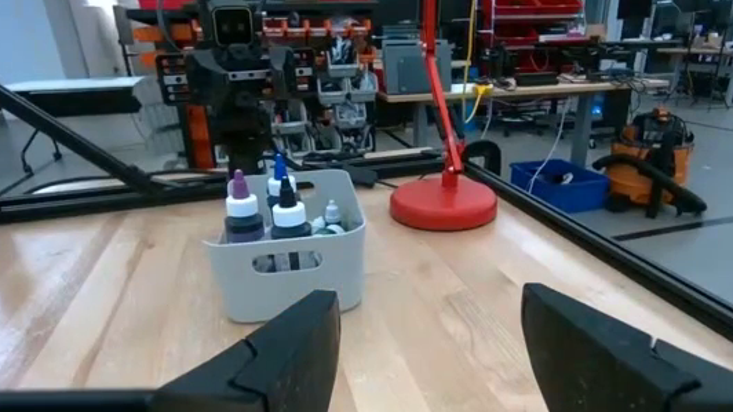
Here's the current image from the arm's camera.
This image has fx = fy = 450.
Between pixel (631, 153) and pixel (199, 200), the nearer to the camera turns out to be pixel (199, 200).
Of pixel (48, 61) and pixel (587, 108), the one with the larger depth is pixel (48, 61).
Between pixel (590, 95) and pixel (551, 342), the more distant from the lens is pixel (590, 95).
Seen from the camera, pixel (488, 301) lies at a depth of 0.41 m.
